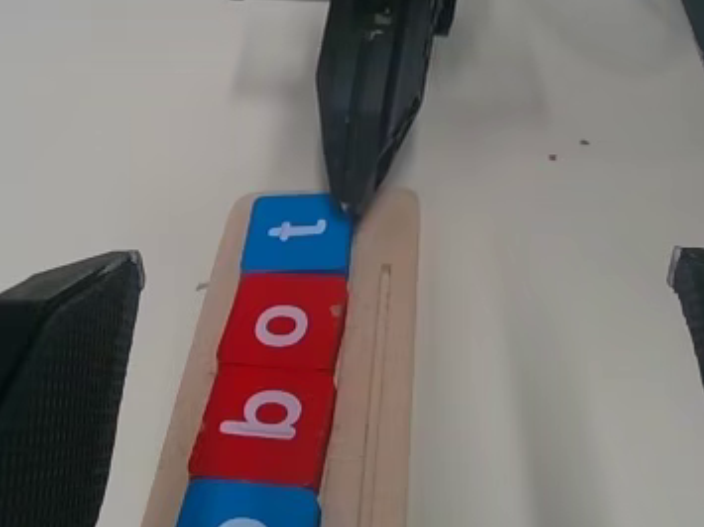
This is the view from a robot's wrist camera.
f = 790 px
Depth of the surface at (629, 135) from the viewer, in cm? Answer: 25.8 cm
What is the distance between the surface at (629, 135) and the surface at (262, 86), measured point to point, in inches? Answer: 5.4 in
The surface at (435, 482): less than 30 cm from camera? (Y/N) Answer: Y
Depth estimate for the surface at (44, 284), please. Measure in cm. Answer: 8.7 cm
